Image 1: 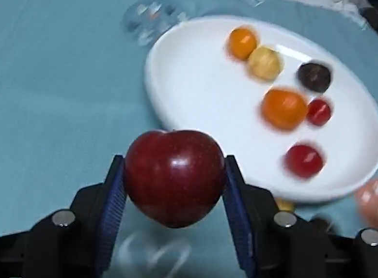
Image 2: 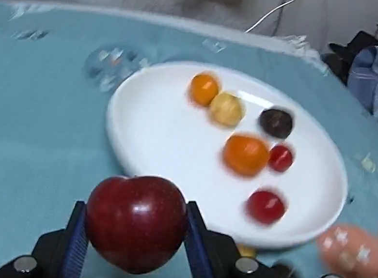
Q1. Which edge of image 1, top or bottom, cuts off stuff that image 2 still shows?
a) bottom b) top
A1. b

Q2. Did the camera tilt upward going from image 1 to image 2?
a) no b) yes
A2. b

